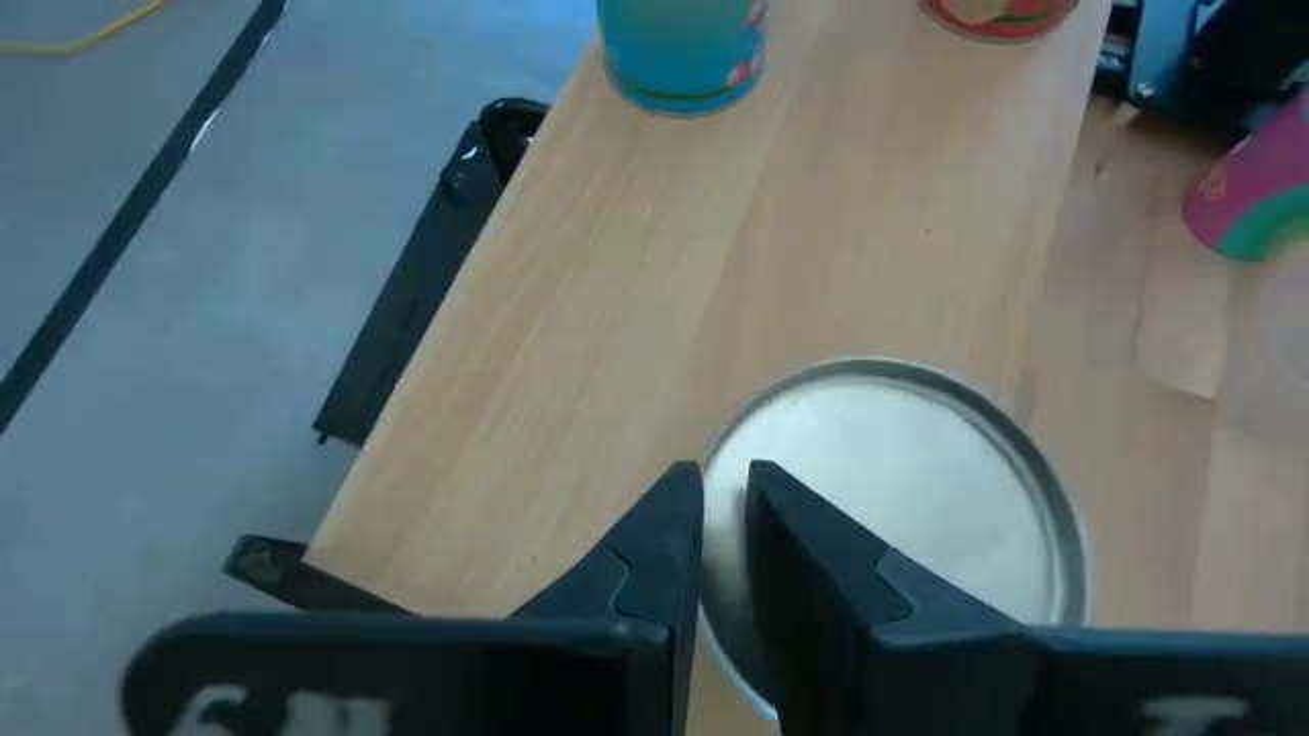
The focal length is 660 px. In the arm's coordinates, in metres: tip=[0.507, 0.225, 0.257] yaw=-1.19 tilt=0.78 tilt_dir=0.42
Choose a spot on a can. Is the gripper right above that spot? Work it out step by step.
Can: at (684, 43)
Spot straight below the gripper: (708, 578)
Gap right in the image ≈ -0.004 m
Gap up in the image ≈ 0.174 m
Image right, in the arm's axes = (cos(yaw), sin(yaw)) = (cos(-1.19), sin(-1.19)) = (0.372, -0.928)
Image up, in the arm's axes = (-sin(yaw), cos(yaw)) = (0.928, 0.372)
Move = gap right × image right + gap up × image up = -0.004 × (0.372, -0.928) + 0.174 × (0.928, 0.372) = (0.160, 0.068) m
New position = tip + move = (0.507, 0.225) + (0.160, 0.068) = (0.667, 0.293) m
Length of the move = √(0.160² + 0.068²) = 0.174 m
Lined up (within 0.02 m)? 0.174 ≥ 0.02, so no
